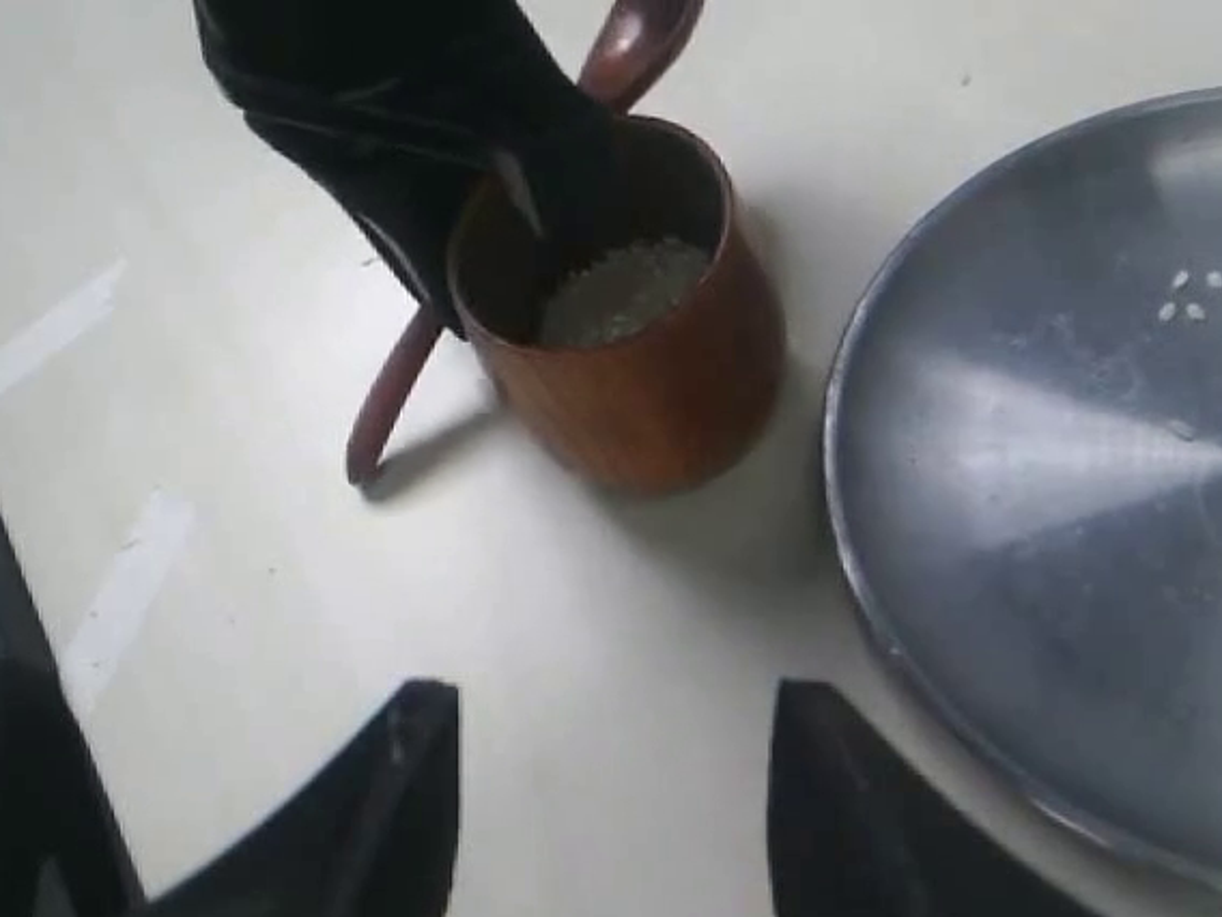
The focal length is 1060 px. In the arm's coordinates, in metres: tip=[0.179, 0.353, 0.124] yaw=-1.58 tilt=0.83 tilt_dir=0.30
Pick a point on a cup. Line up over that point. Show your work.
Cup: at (655, 410)
Going straight down, the gripper lands at: (798, 850)
Gap right in the picture ≈ -0.020 m
Gap up in the picture ≈ 0.089 m
Picture right, in the arm's axes = (cos(yaw), sin(yaw)) = (cos(-1.58), sin(-1.58)) = (-0.009, -1.000)
Picture up, in the arm's axes = (-sin(yaw), cos(yaw)) = (1.000, -0.009)
Move = gap right × picture right + gap up × picture up = -0.020 × (-0.009, -1.000) + 0.089 × (1.000, -0.009) = (0.089, 0.019) m
Goal = tip + move = (0.179, 0.353) + (0.089, 0.019) = (0.268, 0.372) m
Length of the move = √(0.089² + 0.019²) = 0.091 m
Lined up before the move (within 0.02 m)? 0.091 ≥ 0.02, so no
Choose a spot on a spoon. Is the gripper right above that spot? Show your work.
Spoon: at (620, 59)
Going straight down, the gripper lands at: (798, 850)
Gap right in the picture ≈ -0.021 m
Gap up in the picture ≈ 0.166 m
Picture right, in the arm's axes = (cos(yaw), sin(yaw)) = (cos(-1.58), sin(-1.58)) = (-0.009, -1.000)
Picture up, in the arm's axes = (-sin(yaw), cos(yaw)) = (1.000, -0.009)
Move = gap right × picture right + gap up × picture up = -0.021 × (-0.009, -1.000) + 0.166 × (1.000, -0.009) = (0.166, 0.020) m
Goal = tip + move = (0.179, 0.353) + (0.166, 0.020) = (0.345, 0.373) m
Length of the move = √(0.166² + 0.020²) = 0.167 m
Lined up (within 0.02 m)? 0.167 ≥ 0.02, so no
